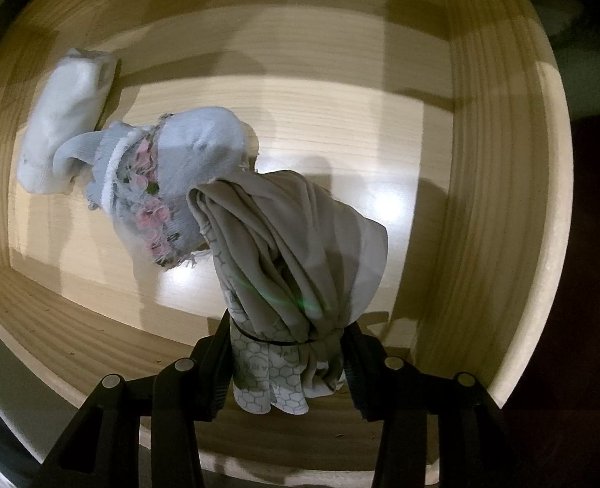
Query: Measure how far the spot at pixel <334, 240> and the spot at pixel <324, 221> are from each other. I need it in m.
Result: Roughly 0.007 m.
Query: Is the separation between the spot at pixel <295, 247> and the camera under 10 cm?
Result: Yes.
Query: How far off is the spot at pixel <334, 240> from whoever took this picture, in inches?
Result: Roughly 3.4 in.
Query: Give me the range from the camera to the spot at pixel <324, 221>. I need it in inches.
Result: Roughly 3.4 in.
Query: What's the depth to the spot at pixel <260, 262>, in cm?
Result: Roughly 8.1 cm.
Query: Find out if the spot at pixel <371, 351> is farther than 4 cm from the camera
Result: Yes.
